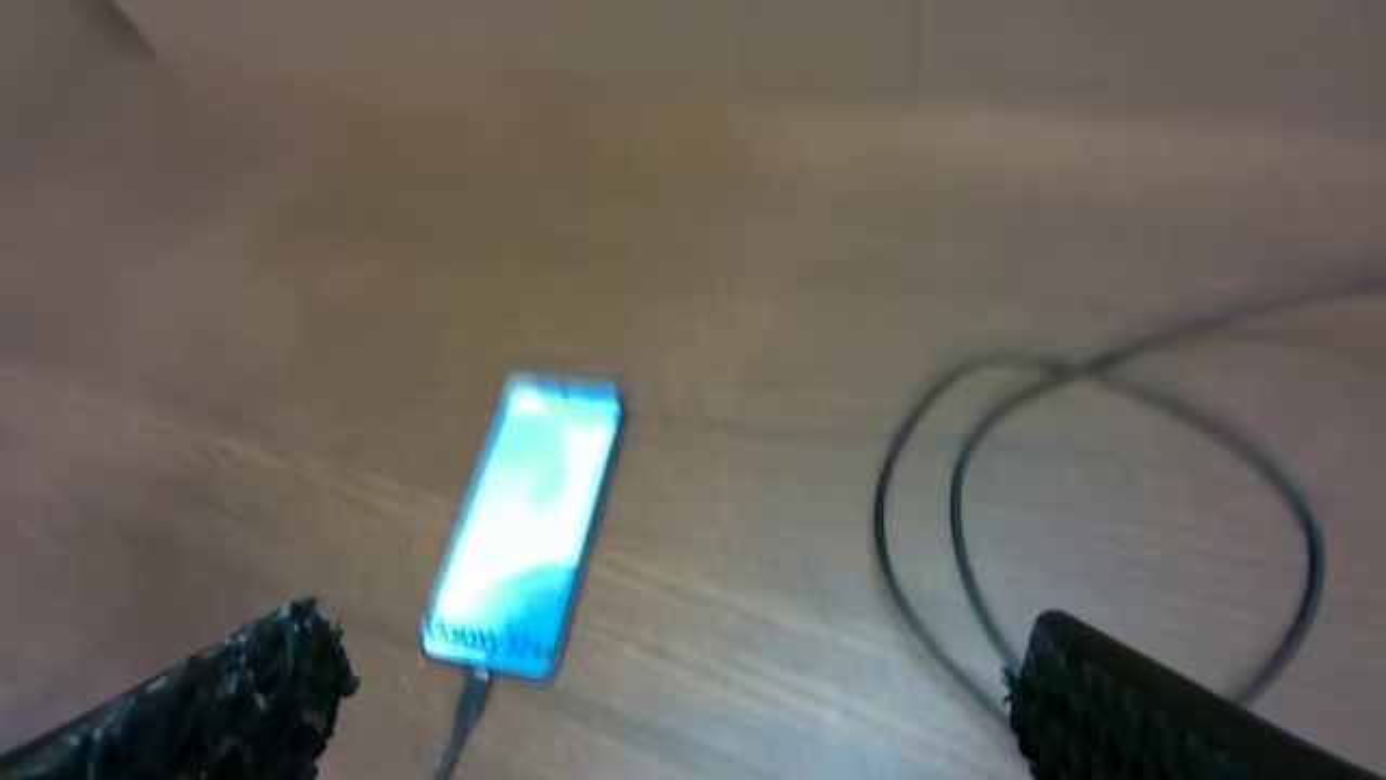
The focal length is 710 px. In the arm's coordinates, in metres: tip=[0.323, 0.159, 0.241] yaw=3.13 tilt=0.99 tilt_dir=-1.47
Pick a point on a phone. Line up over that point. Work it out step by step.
Phone: at (499, 616)
Spot straight below the gripper: (785, 760)
Error right in the picture ≈ -0.140 m
Error up in the picture ≈ 0.066 m
Picture right, in the arm's axes = (cos(yaw), sin(yaw)) = (cos(3.13), sin(3.13)) = (-1.000, 0.012)
Picture up, in the arm's axes = (-sin(yaw), cos(yaw)) = (-0.012, -1.000)
Move = error right · picture right + error up · picture up = -0.140 · (-1.000, 0.012) + 0.066 · (-0.012, -1.000) = (0.139, -0.068) m
Target = tip + move = (0.323, 0.159) + (0.139, -0.068) = (0.462, 0.091) m
Distance to move = √(0.139² + (-0.068)²) = 0.155 m
Lined up before the move (within 0.02 m)? 0.155 ≥ 0.02, so no
